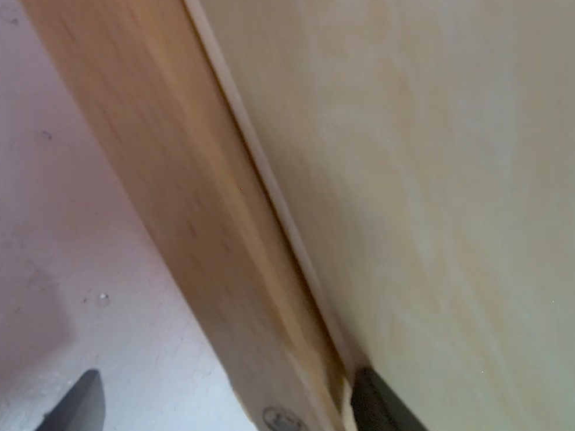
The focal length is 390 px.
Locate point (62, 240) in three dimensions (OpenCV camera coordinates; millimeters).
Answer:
(-60, 6, 97)

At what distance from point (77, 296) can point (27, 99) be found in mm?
50

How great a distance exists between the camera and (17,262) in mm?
90

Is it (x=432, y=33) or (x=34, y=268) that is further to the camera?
(x=34, y=268)

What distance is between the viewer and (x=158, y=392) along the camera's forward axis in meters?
0.12

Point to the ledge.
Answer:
(179, 191)

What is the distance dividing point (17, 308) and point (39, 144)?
3.9 cm

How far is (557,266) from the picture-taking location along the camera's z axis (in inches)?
2.91

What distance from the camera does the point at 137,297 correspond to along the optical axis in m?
0.11

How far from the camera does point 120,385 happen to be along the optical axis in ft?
0.37

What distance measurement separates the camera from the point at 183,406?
0.13 m

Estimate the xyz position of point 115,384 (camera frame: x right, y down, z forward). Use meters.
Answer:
(-0.050, 0.045, 0.111)

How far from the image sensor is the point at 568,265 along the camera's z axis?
0.240 ft

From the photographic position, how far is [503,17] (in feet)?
0.17

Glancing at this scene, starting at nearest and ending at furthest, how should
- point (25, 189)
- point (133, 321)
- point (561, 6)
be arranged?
point (561, 6), point (25, 189), point (133, 321)

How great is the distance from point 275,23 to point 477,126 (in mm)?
33

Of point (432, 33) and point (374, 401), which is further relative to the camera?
point (374, 401)

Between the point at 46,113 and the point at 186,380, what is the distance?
8.7 centimetres
